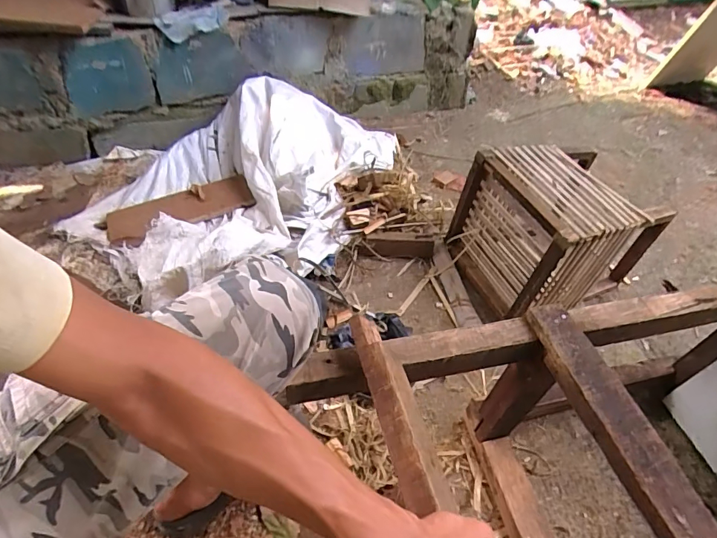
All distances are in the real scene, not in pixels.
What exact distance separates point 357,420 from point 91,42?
46.08 inches

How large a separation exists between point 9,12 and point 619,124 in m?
2.222

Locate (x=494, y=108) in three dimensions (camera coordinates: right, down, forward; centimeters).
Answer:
(62.0, -73.0, 194.9)

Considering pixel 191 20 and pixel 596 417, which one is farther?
pixel 191 20

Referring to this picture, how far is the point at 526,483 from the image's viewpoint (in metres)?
0.747

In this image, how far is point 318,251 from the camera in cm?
112.8

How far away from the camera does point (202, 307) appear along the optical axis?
1.372 ft

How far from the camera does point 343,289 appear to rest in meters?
1.079

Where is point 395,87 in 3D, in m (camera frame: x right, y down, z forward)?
(0.147, -0.730, 1.720)

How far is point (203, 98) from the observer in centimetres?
136.1

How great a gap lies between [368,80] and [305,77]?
294 mm

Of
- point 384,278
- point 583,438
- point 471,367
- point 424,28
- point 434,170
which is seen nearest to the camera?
point 471,367

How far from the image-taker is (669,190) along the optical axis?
5.040 ft

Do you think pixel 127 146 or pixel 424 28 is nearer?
pixel 127 146

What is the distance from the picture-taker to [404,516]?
339 mm

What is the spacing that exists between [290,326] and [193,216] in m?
0.853

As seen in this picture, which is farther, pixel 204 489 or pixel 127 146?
pixel 127 146

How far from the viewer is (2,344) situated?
0.225 m

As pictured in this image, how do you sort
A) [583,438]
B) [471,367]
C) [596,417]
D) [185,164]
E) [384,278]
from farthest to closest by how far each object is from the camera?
[185,164] > [384,278] > [583,438] > [471,367] > [596,417]

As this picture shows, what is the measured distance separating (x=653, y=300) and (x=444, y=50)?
152.5 centimetres

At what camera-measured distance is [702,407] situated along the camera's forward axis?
2.720 feet

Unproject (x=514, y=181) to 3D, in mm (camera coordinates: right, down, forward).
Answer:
(357, -200, 980)

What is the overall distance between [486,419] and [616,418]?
29.0cm
